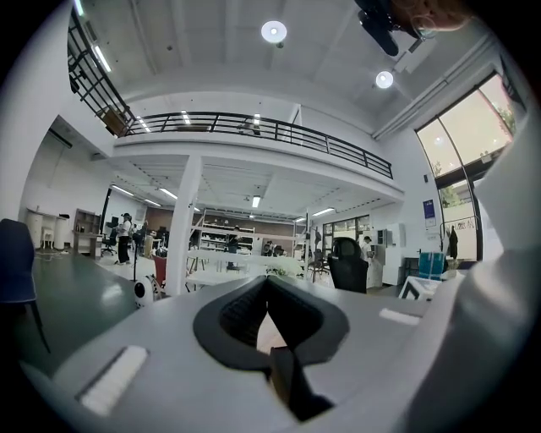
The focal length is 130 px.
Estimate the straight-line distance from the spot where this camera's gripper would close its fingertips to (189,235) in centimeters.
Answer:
223.2

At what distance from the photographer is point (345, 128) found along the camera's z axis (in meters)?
3.285

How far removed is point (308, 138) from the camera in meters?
2.824

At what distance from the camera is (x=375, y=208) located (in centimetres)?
391.8

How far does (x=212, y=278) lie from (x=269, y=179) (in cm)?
262.0

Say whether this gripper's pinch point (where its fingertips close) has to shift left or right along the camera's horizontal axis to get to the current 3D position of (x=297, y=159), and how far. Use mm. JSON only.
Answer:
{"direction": "right", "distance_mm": 555}

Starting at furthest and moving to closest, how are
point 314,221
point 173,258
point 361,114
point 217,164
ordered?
point 314,221, point 361,114, point 217,164, point 173,258

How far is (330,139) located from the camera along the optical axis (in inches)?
112.74

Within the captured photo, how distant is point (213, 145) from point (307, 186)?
265.3cm

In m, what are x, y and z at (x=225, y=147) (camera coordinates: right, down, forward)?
(-0.770, -1.197, 2.071)

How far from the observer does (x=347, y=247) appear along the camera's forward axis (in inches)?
35.34

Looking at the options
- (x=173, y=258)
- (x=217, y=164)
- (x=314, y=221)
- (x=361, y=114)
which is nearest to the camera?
(x=173, y=258)

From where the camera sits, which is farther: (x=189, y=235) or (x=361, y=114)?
(x=361, y=114)

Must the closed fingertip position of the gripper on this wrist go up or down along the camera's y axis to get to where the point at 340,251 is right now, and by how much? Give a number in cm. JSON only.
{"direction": "down", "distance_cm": 24.9}

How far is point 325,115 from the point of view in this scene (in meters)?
3.231

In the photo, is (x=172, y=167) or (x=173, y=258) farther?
(x=172, y=167)

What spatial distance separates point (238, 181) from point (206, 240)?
489.8cm

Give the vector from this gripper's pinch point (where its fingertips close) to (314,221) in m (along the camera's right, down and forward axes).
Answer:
(2.963, 0.443, 7.918)

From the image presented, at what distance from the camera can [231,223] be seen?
718.1cm

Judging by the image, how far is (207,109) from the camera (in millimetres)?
4355

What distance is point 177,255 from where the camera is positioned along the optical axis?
1.655m

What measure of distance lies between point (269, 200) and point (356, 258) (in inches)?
174.83

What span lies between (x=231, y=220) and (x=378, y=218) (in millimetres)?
7006

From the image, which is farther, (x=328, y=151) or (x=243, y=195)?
(x=243, y=195)

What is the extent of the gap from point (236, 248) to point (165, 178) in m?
3.810

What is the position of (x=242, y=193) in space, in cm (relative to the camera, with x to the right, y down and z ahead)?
(-92.4, -74.8, 441.9)

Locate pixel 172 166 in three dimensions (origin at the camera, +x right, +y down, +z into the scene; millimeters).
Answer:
(-2497, -1253, 2740)
